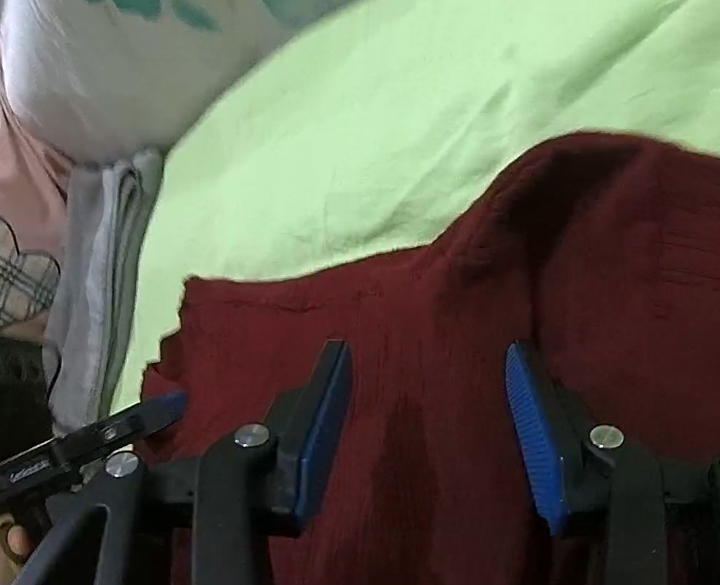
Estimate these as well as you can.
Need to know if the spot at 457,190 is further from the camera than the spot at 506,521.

yes

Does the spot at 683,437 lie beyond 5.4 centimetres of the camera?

yes

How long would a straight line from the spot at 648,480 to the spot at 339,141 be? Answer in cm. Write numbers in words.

twenty-six centimetres

